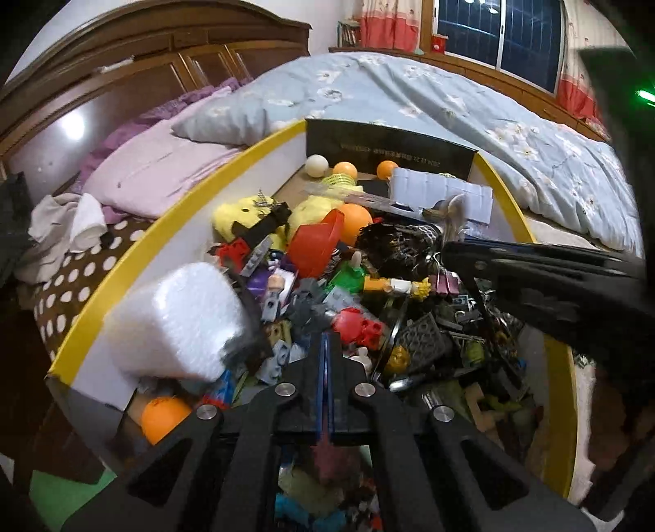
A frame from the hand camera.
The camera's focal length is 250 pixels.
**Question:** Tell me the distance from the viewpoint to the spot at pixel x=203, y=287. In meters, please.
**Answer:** I'd say 0.114m.

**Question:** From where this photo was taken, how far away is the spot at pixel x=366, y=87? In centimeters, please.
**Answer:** Maybe 52.2cm.

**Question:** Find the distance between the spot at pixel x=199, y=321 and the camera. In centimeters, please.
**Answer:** Depth: 10.5cm.

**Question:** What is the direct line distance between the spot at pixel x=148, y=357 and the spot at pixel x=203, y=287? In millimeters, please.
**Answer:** Just about 50mm.

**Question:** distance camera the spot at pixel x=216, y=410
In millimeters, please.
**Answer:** I'd estimate 63mm.

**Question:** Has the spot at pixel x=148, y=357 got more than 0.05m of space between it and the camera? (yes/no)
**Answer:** yes

